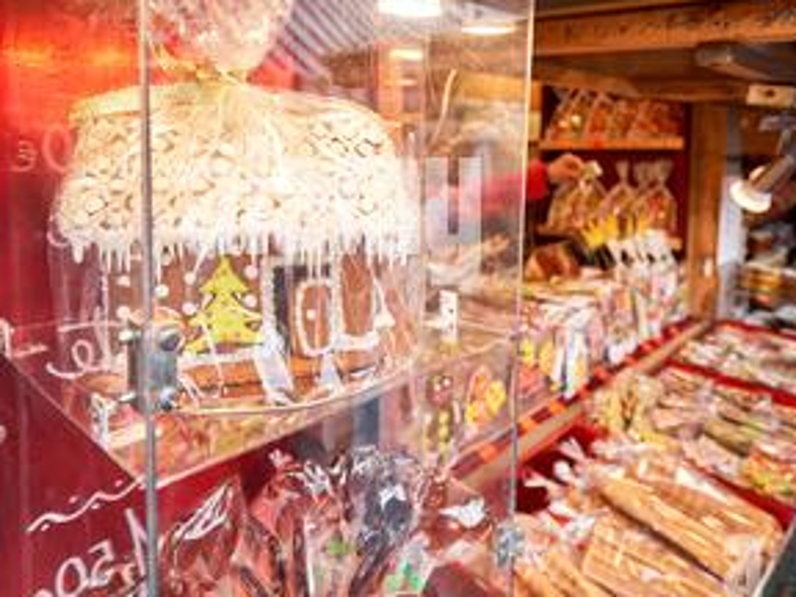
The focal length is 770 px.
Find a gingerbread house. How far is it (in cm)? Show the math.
Location: (250, 236)
Edges: (73, 122), (410, 333)
Size in pixels = sqrt((410 - 73)^2 + (333 - 122)^2) = 398 px
Physical size ≈ 30.7 cm
Distance from the camera = focal length * physical size / size in pixels = 770 * 30.7 / 398 = 59.4 cm
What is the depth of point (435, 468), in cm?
86.0
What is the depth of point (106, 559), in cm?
80.1
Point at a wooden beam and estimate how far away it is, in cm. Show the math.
Location: (706, 205)
Edges: (700, 316), (711, 106)
Size in pixels = sqrt((711 - 700)^2 + (316 - 106)^2) = 210 px
Physical size ≈ 62.0 cm
Distance from the camera = focal length * physical size / size in pixels = 770 * 62.0 / 210 = 227.3 cm
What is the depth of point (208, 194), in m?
0.56
